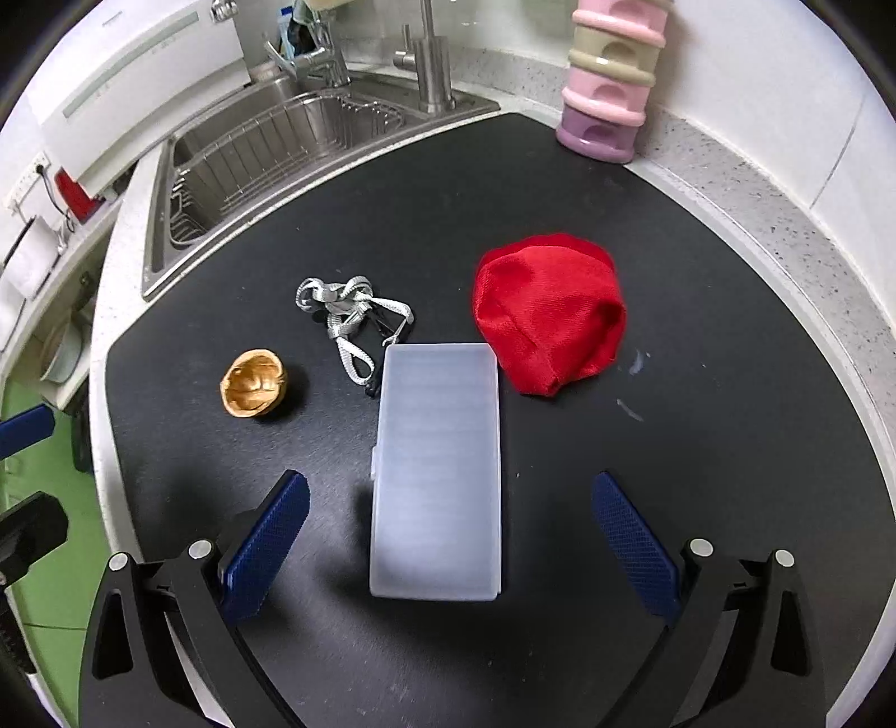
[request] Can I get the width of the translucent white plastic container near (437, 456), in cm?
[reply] 5.2
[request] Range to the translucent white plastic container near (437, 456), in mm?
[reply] 135
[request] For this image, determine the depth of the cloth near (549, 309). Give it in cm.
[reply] 11.8
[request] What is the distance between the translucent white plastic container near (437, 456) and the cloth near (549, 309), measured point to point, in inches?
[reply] 2.8
